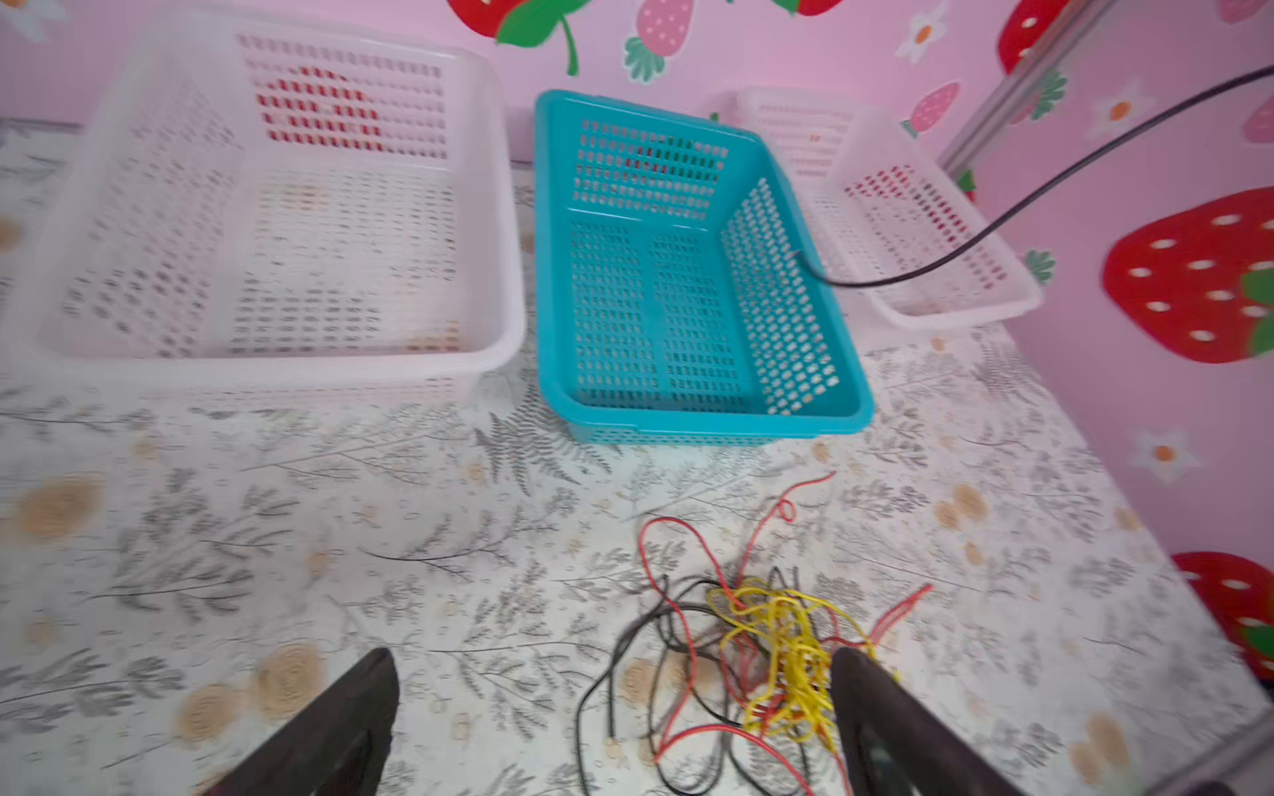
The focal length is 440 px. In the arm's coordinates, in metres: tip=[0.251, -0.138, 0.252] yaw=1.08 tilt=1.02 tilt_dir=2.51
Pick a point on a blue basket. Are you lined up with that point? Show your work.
Blue basket: at (697, 346)
Where the gripper would land if lowered vertically: (534, 698)
Offset right in the picture ≈ 0.144 m
Offset up in the picture ≈ 0.299 m
Picture right, in the arm's axes = (cos(yaw), sin(yaw)) = (cos(1.08), sin(1.08)) = (0.471, 0.882)
Picture up, in the arm's axes = (-sin(yaw), cos(yaw)) = (-0.882, 0.471)
Move = offset right * picture right + offset up * picture up = 0.144 * (0.471, 0.882) + 0.299 * (-0.882, 0.471) = (-0.196, 0.268) m
New position = tip + move = (0.251, -0.138) + (-0.196, 0.268) = (0.055, 0.130) m
Distance to move = sqrt((-0.196)^2 + 0.268^2) = 0.332 m
Lined up (within 0.02 m)? 0.332 >= 0.02, so no
